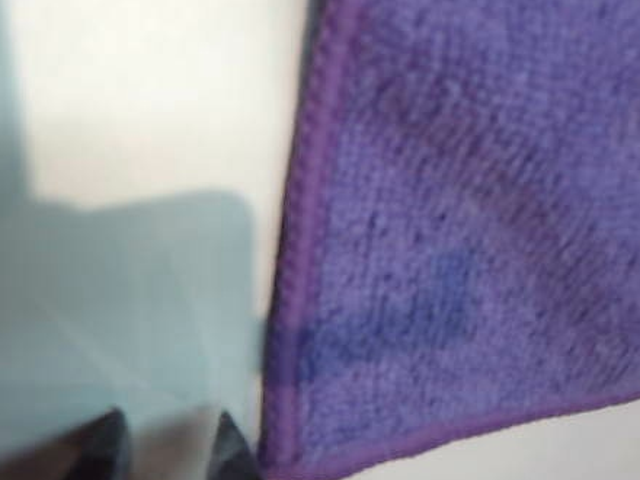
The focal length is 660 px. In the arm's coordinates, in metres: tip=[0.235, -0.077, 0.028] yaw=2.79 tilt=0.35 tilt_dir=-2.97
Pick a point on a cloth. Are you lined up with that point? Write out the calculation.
Cloth: pixel (480, 275)
Going straight down, the gripper lands at: (161, 410)
Error right in the image ≈ 0.053 m
Error up in the image ≈ 0.016 m
Image right, in the arm's axes = (cos(yaw), sin(yaw)) = (cos(2.79), sin(2.79)) = (-0.939, 0.344)
Image up, in the arm's axes = (-sin(yaw), cos(yaw)) = (-0.344, -0.939)
Move = error right × image right + error up × image up = 0.053 × (-0.939, 0.344) + 0.016 × (-0.344, -0.939) = (-0.055, 0.003) m
Target = tip + move = (0.235, -0.077) + (-0.055, 0.003) = (0.180, -0.074) m
Distance to move = √((-0.055)² + 0.003²) = 0.055 m
Lined up (within 0.02 m)? 0.055 ≥ 0.02, so no
